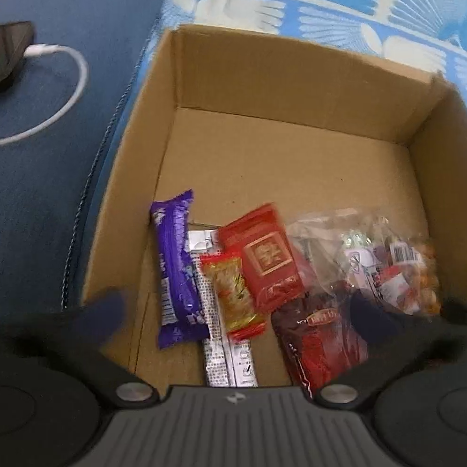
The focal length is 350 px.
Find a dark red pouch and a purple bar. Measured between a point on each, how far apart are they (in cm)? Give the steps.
Dark red pouch: pixel (319, 338), depth ≈ 24.0 cm
Purple bar: pixel (175, 267), depth ≈ 23.9 cm
Gap in the image plane ≈ 11.7 cm
Depth gap = 24.0 - 23.9 = 0.1 cm
Total distance = √(gap in the image plane² + depth gap²) = √(11.7² + 0.1²) = 11.7 cm
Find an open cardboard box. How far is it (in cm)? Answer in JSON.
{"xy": [295, 85], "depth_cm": 31.3}
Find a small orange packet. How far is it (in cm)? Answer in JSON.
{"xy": [231, 296], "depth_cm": 24.6}
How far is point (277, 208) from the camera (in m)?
0.304
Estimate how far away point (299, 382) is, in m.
0.225
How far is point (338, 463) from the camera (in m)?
0.039
